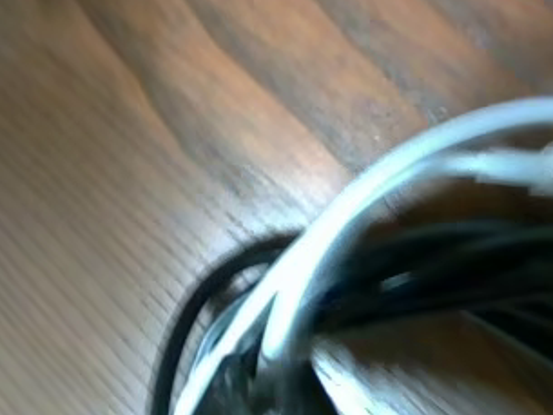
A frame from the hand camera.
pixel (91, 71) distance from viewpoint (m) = 0.120
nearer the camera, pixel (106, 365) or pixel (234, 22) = pixel (234, 22)
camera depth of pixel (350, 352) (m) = 0.106
